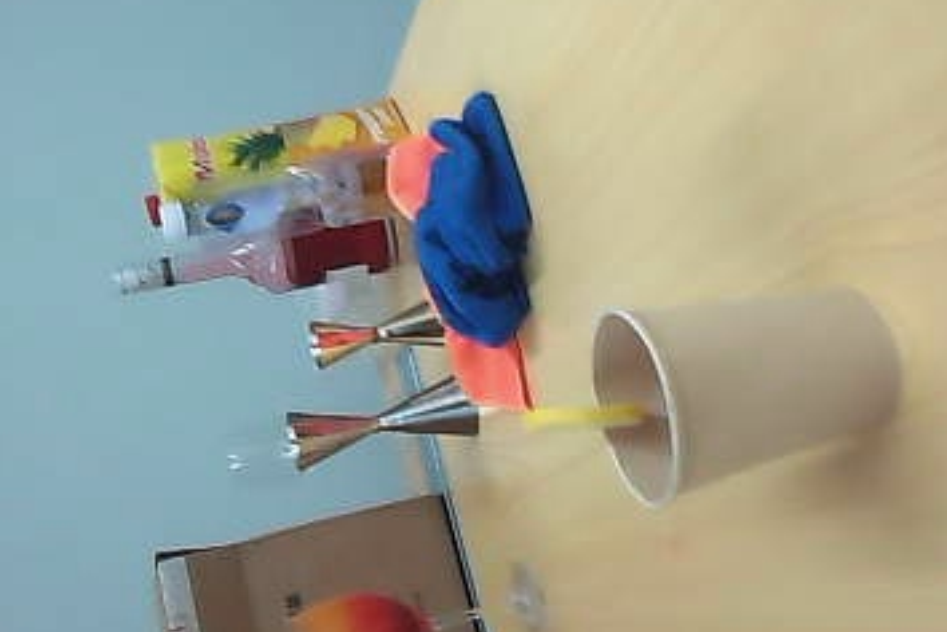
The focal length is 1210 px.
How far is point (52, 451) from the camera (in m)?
2.030
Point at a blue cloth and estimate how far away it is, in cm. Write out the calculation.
Location: (474, 220)
Endpoints: (473, 95), (473, 338)
Apparent size = 338 - 95 = 243 px
Real size ≈ 17.2 cm
Distance = focal length × real size / apparent size = 1210 × 17.2 / 243 = 85.6 cm
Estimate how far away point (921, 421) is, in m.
0.442
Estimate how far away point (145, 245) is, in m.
2.183
